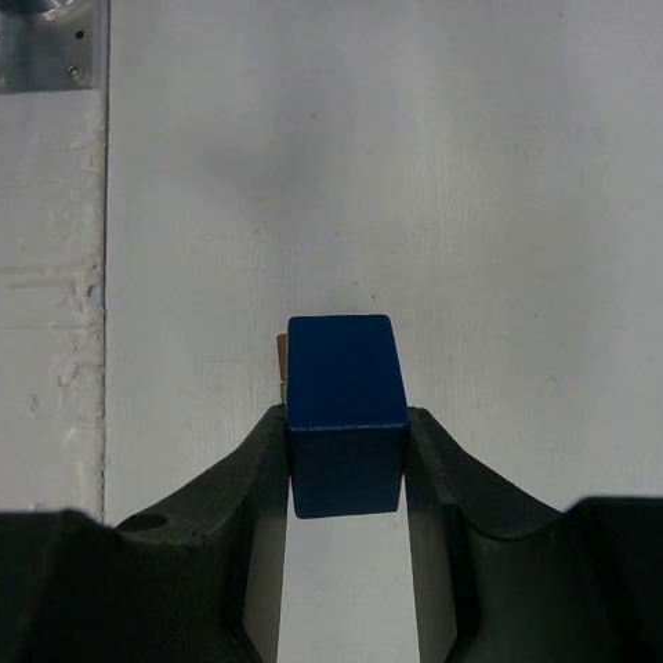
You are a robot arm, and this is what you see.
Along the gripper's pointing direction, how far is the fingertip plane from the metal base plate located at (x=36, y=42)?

32 centimetres.

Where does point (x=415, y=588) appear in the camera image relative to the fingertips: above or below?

Below.

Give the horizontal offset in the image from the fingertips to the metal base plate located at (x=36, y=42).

Left 23 centimetres.

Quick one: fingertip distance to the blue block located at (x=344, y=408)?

2 centimetres.

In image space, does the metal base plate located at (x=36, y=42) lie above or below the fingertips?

Above.

